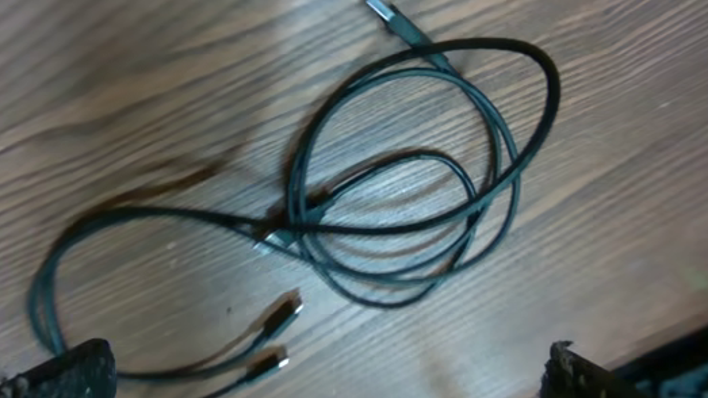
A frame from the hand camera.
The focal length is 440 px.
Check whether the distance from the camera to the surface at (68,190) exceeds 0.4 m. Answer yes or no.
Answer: no
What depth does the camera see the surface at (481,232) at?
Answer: ~27 cm
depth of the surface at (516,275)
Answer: ~30 cm
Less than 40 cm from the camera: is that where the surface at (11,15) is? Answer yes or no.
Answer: yes
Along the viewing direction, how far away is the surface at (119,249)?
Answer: ~22 cm
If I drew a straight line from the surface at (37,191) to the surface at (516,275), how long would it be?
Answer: ~28 cm
